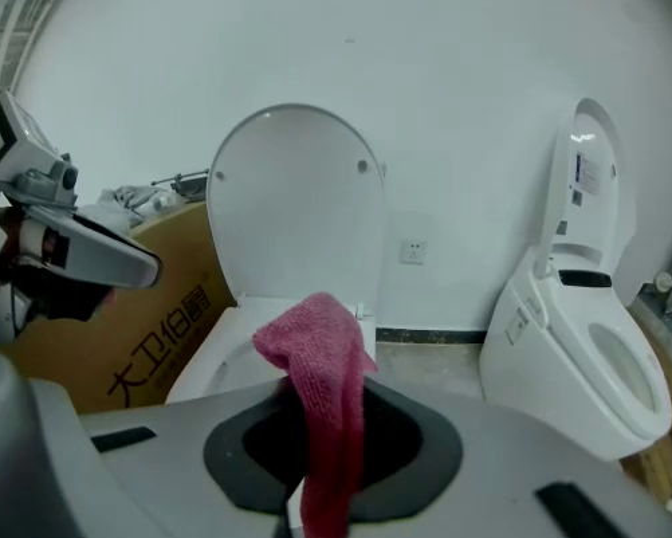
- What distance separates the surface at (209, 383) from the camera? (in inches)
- Estimated at 12.4 in.
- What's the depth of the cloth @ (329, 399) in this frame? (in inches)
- Roughly 2.8 in.
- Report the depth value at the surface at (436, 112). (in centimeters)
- Around 43.0 cm.
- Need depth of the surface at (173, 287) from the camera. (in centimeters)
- It's 40.8 cm away.
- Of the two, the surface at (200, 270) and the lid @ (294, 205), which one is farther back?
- Looks like the surface at (200, 270).
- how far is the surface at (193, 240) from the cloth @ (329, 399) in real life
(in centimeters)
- That's roughly 55.7 cm.
